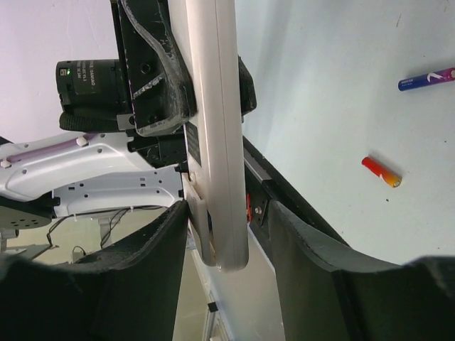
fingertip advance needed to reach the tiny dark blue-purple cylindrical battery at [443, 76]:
11.4 cm
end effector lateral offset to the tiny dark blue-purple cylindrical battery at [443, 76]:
right by 16.9 cm
